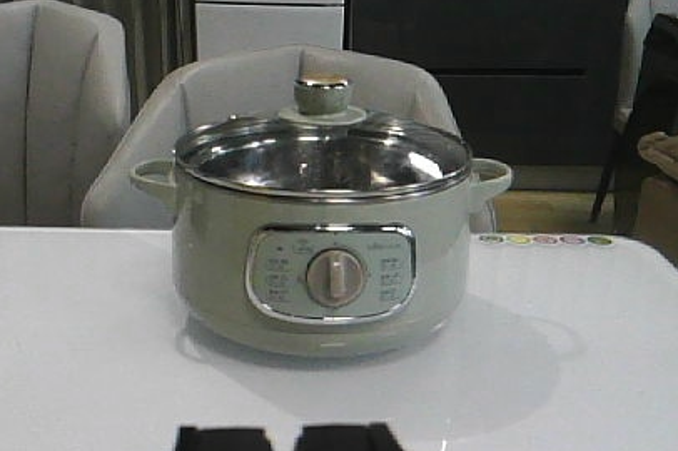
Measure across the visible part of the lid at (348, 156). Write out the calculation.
True size ≈ 22.6 cm
Edges: (177, 163), (468, 152)
Apparent size = sqrt((468 - 177)^2 + (163 - 152)^2) = 291 px
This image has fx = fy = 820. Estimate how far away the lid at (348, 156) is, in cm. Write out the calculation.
Distance = focal length * true size / apparent size = 820 * 22.6 / 291 = 63.7 cm
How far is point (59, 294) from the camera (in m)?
0.738
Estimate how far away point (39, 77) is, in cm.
155.4
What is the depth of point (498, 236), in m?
0.878
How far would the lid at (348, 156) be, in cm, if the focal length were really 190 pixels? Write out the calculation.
Distance = focal length * true size / apparent size = 190 * 22.6 / 291 = 14.8 cm
